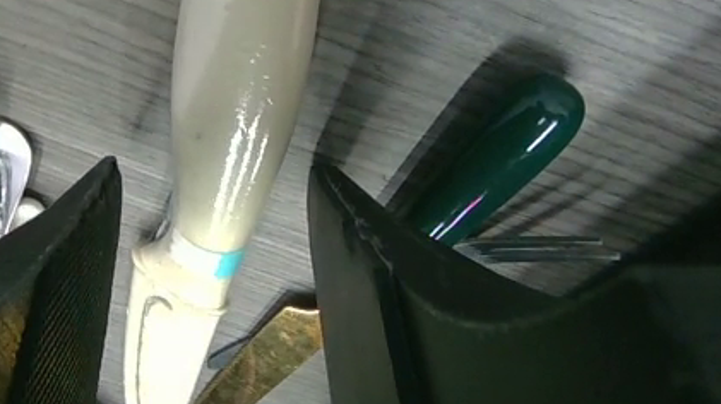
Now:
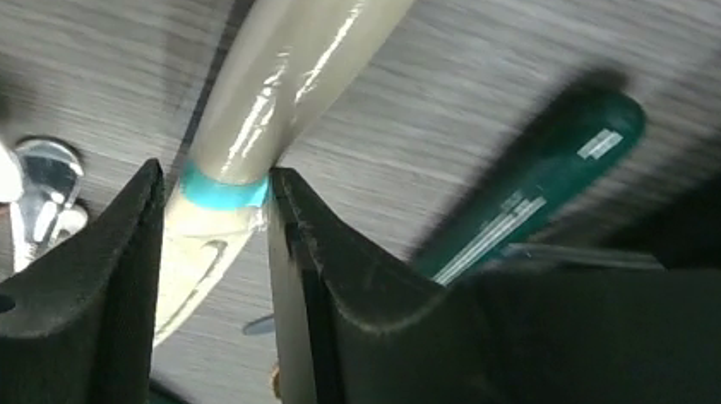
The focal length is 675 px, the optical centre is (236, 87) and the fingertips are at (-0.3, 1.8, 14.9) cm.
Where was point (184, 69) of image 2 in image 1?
[129, 39]
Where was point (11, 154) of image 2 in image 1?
out of view
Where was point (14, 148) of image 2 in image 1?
out of view
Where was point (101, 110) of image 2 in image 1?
[50, 86]
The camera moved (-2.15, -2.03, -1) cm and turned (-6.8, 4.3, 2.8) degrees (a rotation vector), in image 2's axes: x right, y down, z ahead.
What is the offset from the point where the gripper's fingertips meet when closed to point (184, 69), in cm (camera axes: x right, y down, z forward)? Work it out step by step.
Match in image 1: (129, 39)
Lens distortion: small
Without the rotation = (129, 39) rotated by (6.8, -4.3, -2.8) degrees = (70, -37)
Disparity in x = 70 − 184 = -114 px
Pixels from centre = 70 − 236 = -166 px
Depth = (focal length × move right − pixels from centre × move ahead) ÷ disparity = (675 × (-2.15) − (-166) × (-1)) ÷ (-114) = (-1451.25 − 166) ÷ (-114) = -1617.25 ÷ (-114) = 14.2 cm
Right of the camera = (x − centre x) × depth ÷ focal length = (184 − 236) × 14.2 ÷ 675 = -1.1 cm
Down from the camera = (y − centre y) × depth ÷ focal length = (69 − 87) × 14.2 ÷ 675 = -0.4 cm
From the fingertips = (right, down, depth) − fingertips = (-1.1, -0.4, 14.2) − (-0.3, 1.8, 14.9) = (-0.8, -2.2, -0.7) cm
Is that point where the fingertips would close? no
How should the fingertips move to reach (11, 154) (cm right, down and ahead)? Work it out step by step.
Match in image 1: out of view, so can't triangulate
Depth ≈ 15.0 cm
Right of the camera = (x − centre x) × depth ÷ focal length = (11 − 236) × 15.0 ÷ 675 = -5.0 cm
Down from the camera = (y − centre y) × depth ÷ focal length = (154 − 87) × 15.0 ÷ 675 = 1.5 cm
From the fingertips = (right, down, depth) − fingertips = (-5.0, 1.5, 15.0) − (-0.3, 1.8, 14.9) = (-4.7, -0.3, 0.1) cm
Is that point where the fingertips would close? maybe
